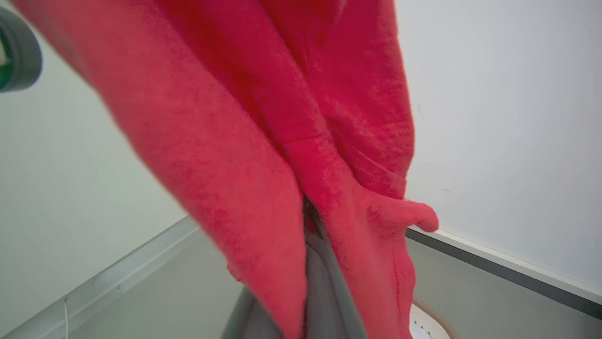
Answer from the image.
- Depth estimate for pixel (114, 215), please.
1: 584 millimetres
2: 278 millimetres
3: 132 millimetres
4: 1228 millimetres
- 1
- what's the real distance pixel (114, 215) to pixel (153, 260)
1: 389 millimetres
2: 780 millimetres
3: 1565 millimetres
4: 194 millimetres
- 4
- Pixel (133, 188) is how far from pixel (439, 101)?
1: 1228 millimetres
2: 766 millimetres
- 2
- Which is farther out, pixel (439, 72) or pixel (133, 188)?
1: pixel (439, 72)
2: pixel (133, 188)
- 2
